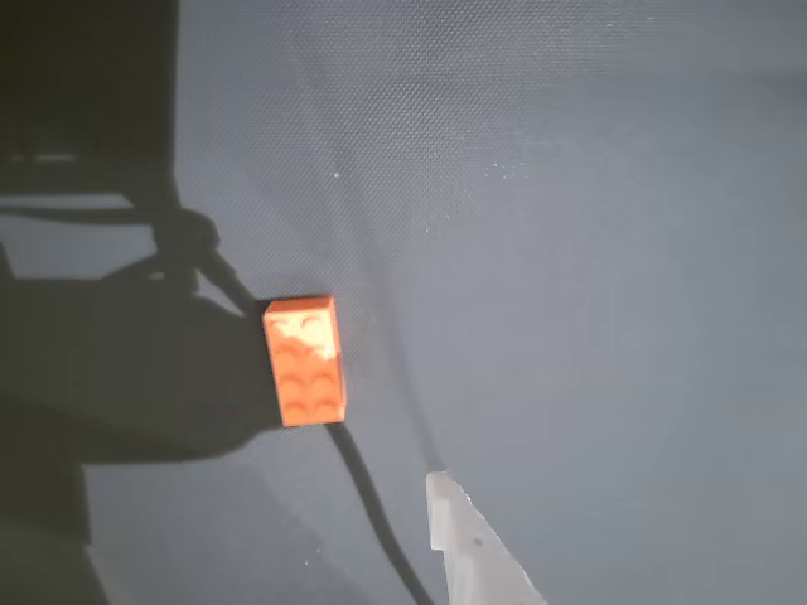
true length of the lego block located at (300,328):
1.4 in
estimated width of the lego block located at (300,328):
0.7 in
